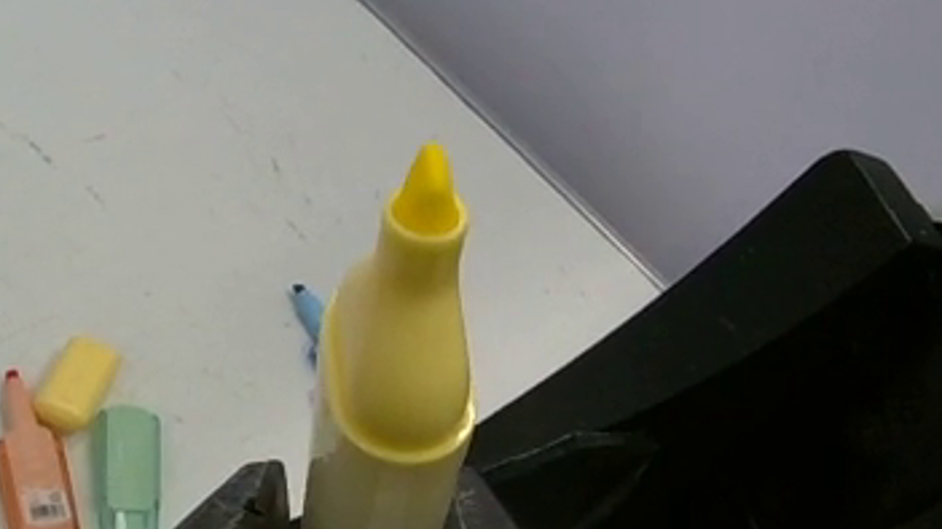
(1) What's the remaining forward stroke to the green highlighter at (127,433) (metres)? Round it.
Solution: ~0.17 m.
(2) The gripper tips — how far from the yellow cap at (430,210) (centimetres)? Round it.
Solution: ~7 cm.
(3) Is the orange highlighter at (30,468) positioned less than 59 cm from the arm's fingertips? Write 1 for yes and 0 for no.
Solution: 1
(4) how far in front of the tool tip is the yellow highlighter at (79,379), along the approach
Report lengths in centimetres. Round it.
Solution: ~19 cm.
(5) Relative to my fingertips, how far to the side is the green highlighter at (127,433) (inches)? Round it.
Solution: Left: 4 in.
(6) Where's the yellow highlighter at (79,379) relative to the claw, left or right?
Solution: Left.
